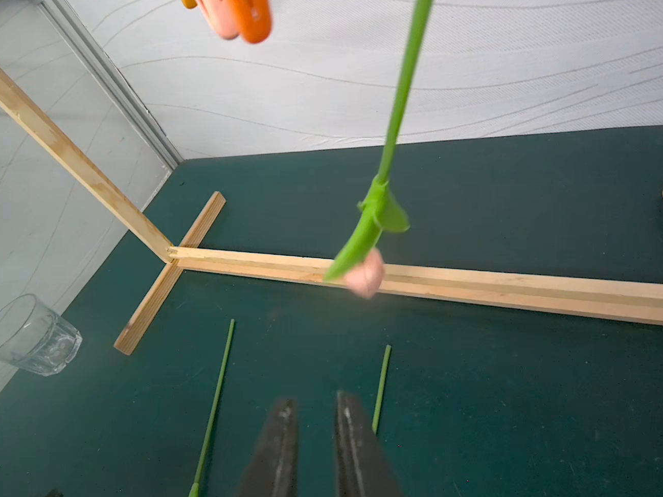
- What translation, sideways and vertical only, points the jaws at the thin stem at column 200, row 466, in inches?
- left by 4.2 inches, down by 10.1 inches
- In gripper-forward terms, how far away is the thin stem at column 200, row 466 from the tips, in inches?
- around 5.3 inches
